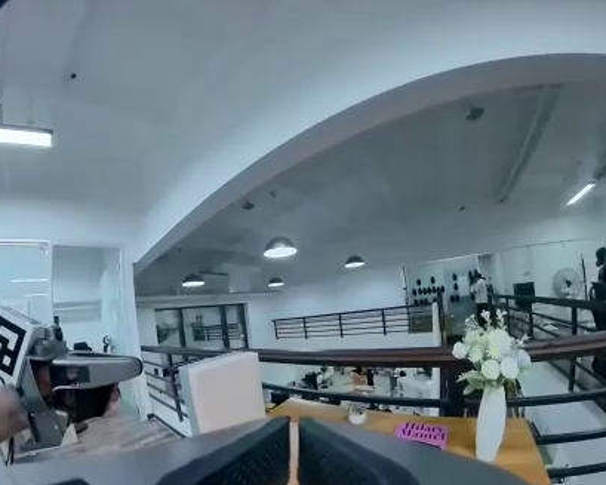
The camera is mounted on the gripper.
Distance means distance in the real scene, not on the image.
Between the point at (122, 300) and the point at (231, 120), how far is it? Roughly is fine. 241 centimeters
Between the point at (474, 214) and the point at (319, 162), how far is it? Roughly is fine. 374 centimeters
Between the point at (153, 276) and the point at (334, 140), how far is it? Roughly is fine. 470 centimeters
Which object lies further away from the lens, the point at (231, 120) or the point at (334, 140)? The point at (231, 120)
